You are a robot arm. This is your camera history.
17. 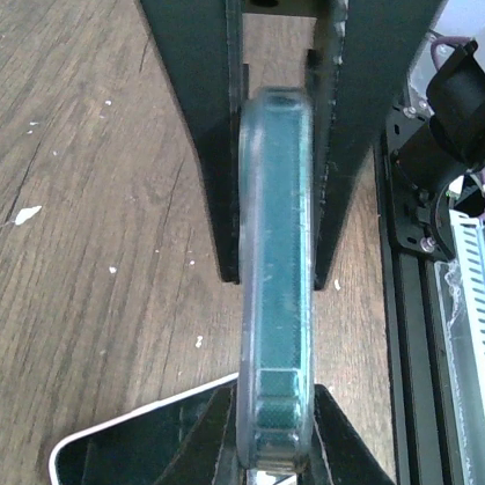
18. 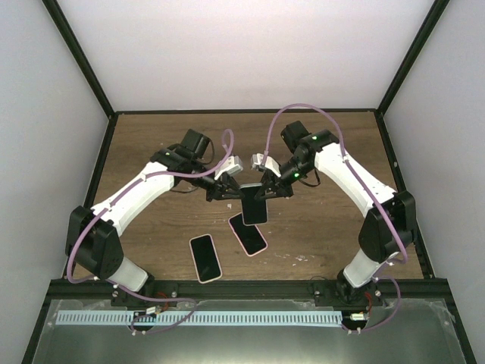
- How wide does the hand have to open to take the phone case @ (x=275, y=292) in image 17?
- 1.1 centimeters.
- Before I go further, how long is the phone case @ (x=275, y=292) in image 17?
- 6.8 centimeters.
